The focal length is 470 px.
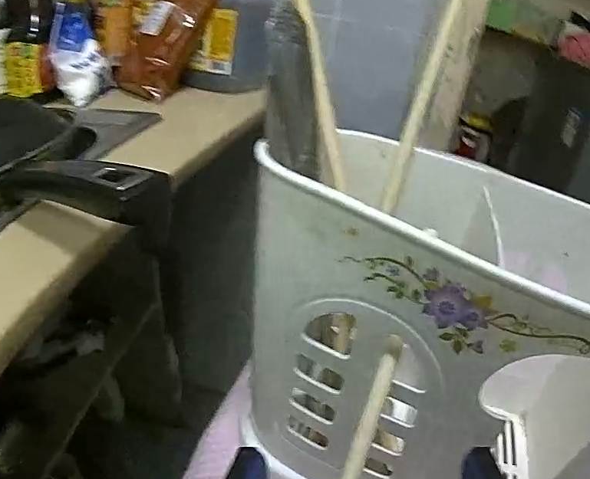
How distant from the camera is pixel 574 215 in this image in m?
0.15

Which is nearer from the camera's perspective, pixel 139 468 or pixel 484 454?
pixel 484 454

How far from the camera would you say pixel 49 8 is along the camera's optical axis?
1.733 ft

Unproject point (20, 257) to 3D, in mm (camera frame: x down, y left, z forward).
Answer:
(2, 188, 284)

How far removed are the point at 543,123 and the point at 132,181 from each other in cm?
128.7

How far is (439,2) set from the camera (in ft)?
1.96

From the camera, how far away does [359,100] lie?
698 mm

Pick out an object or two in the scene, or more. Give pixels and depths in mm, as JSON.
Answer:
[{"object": "white flower-printed utensil holder", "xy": [512, 314], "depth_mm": 92}]

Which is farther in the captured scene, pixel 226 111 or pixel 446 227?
pixel 226 111

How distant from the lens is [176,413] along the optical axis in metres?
1.00

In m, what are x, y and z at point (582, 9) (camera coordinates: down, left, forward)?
(-1.031, -1.108, 1.520)

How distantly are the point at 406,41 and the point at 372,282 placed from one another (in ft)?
2.06

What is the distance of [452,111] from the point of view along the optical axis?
26.89 inches

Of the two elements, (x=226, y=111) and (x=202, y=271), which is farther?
(x=202, y=271)

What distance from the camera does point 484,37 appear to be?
1.69 m

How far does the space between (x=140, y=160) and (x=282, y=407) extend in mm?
338

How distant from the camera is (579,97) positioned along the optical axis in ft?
3.22

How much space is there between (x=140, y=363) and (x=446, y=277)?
36.96 inches
